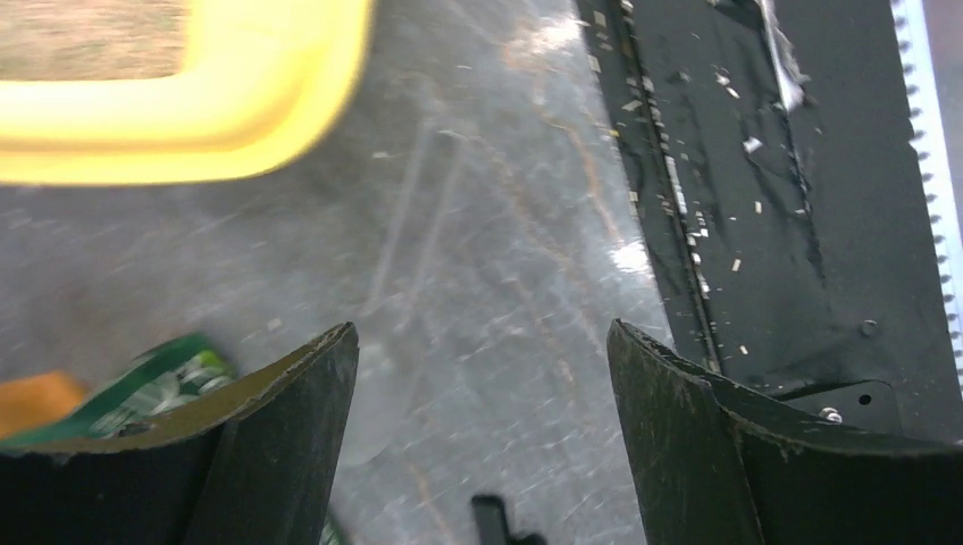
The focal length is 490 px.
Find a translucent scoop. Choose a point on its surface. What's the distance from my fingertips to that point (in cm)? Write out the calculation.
Where the fingertips would meet: pixel (483, 335), depth ≈ 14.9 cm
Translucent scoop: pixel (392, 329), depth ≈ 30.2 cm
Ahead = object depth - fingertip depth = 30.2 - 14.9 = 15.3 cm
Right of the fingertips ≈ -5.8 cm
Down from the fingertips ≈ 1.6 cm
Distance = sqrt(ahead^2 + right^2 + down^2) = sqrt(15.3^2 + (-5.8)^2 + 1.6^2) = 16.4 cm
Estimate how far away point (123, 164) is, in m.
0.20
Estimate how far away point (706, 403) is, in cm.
8.7
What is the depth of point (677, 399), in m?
0.10
